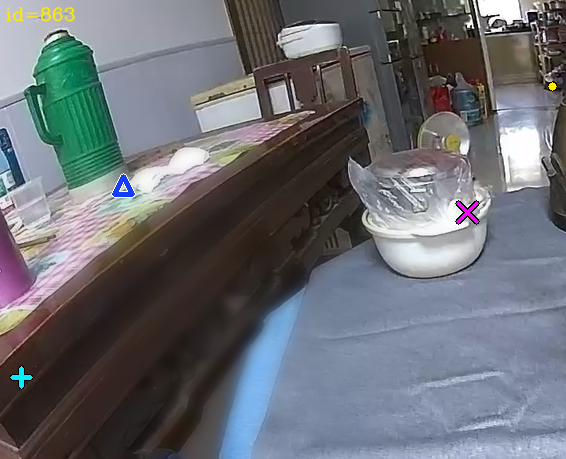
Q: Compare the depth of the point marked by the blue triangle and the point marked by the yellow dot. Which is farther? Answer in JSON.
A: {"result": "point marked by the yellow dot"}
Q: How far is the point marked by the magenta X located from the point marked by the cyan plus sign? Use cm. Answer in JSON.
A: {"result_cm": 52.4}
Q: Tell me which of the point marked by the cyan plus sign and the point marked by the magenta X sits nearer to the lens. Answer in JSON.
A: {"result": "point marked by the cyan plus sign"}
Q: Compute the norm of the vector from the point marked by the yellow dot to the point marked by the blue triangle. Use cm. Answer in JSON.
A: {"result_cm": 476.0}
